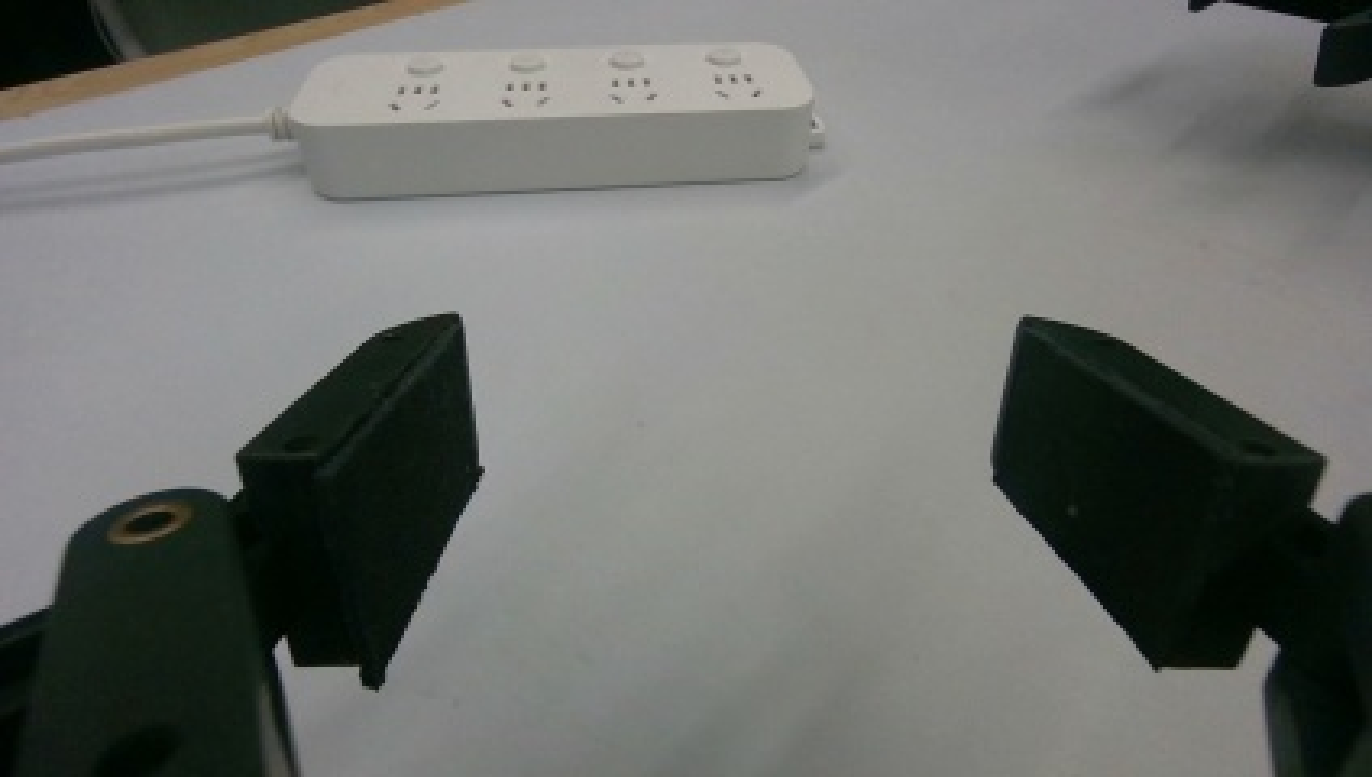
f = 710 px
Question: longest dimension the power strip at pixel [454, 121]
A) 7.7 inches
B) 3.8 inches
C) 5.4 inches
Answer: A) 7.7 inches

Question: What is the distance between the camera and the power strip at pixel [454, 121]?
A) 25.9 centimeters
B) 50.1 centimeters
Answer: A) 25.9 centimeters

